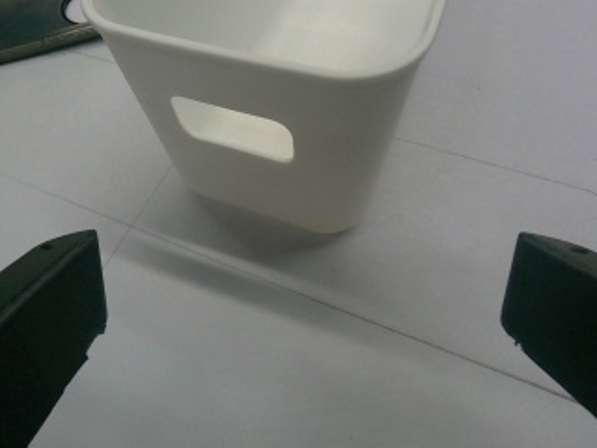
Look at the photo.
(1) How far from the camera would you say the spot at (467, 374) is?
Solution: Its depth is about 15.6 cm.
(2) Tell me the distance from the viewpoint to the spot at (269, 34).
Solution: 24.2 cm or so.
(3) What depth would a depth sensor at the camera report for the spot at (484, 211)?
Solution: 18.9 cm.
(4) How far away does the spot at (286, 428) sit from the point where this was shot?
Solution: The camera is 14.6 cm from the spot at (286, 428).
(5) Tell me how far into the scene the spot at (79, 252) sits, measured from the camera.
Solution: 7.8 cm, roughly.
